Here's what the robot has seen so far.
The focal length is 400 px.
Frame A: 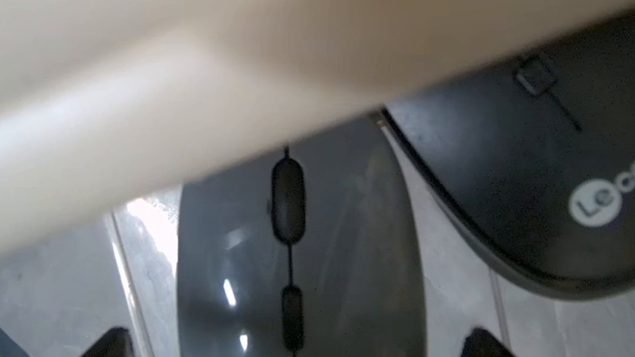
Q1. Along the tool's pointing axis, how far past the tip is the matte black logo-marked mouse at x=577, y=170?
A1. Around 0.7 centimeters forward.

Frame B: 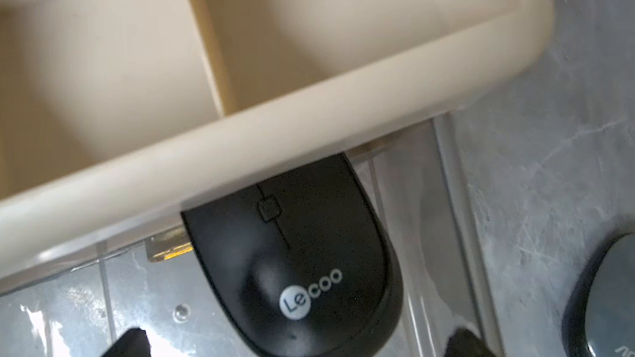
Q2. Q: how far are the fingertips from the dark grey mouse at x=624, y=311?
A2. Estimated at 28.7 centimeters.

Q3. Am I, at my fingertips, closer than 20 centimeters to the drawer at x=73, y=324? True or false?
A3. False.

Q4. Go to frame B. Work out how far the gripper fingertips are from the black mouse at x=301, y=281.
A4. The black mouse at x=301, y=281 is 2.5 centimeters away.

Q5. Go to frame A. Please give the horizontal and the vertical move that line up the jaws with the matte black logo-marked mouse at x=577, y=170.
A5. The move is 5.7 centimeters to the right and 4.4 centimeters up.

